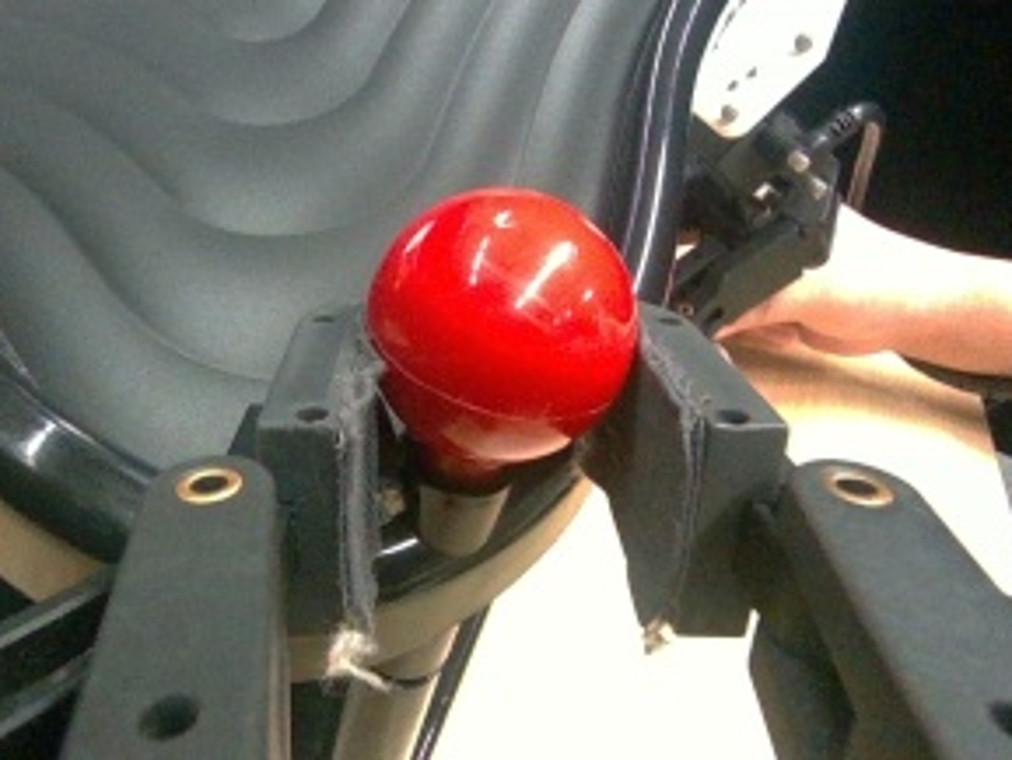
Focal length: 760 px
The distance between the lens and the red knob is 8.4 centimetres.
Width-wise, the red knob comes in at 3.0 centimetres.
